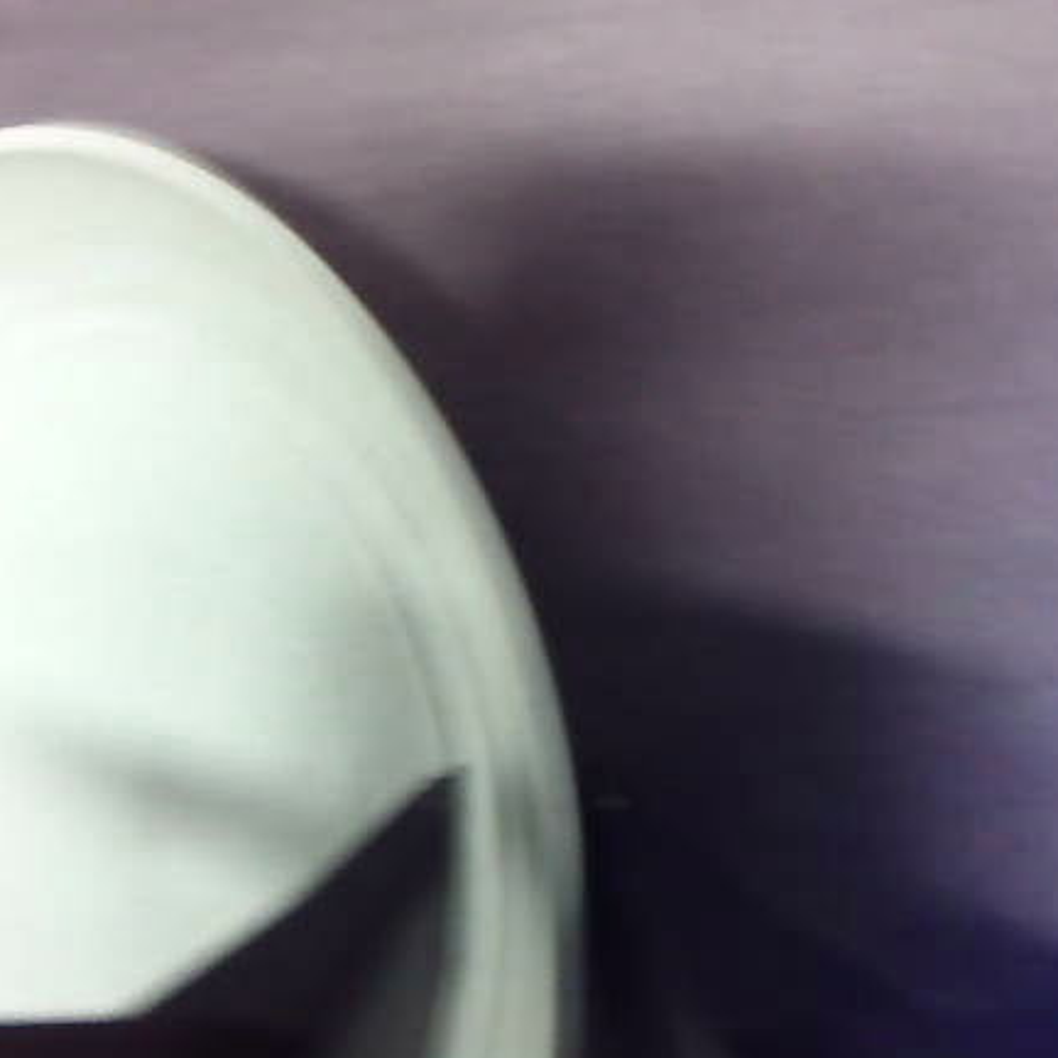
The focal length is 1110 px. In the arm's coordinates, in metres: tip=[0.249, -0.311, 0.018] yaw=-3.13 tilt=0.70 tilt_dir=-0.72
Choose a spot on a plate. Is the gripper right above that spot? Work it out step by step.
Plate: at (91, 532)
Going straight down, the gripper lands at: (521, 804)
Offset right in the image ≈ -0.075 m
Offset up in the image ≈ 0.038 m
Image right, in the arm's axes = (cos(yaw), sin(yaw)) = (cos(-3.13), sin(-3.13)) = (-1.000, -0.012)
Image up, in the arm's axes = (-sin(yaw), cos(yaw)) = (0.012, -1.000)
Move = offset right * image right + offset up * image up = -0.075 * (-1.000, -0.012) + 0.038 * (0.012, -1.000) = (0.075, -0.037) m
Target = tip + move = (0.249, -0.311) + (0.075, -0.037) = (0.324, -0.348) m
Distance to move = sqrt(0.075^2 + (-0.037)^2) = 0.084 m
Lined up (within 0.02 m)? 0.084 >= 0.02, so no
